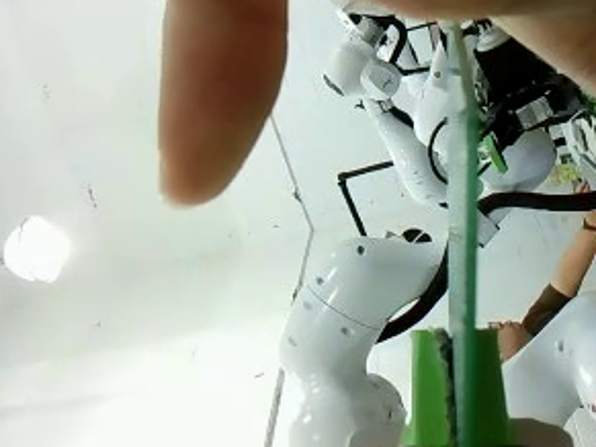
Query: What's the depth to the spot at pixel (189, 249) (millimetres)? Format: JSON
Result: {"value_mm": 5695}
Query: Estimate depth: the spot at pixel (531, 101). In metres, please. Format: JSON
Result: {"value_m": 0.626}
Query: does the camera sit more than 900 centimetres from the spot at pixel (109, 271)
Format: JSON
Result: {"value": false}
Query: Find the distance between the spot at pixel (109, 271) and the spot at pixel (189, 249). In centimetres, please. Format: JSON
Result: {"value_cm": 68.8}
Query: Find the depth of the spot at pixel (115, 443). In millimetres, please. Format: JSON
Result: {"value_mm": 4041}
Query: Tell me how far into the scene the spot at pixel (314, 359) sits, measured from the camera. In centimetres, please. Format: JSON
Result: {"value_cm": 84.1}
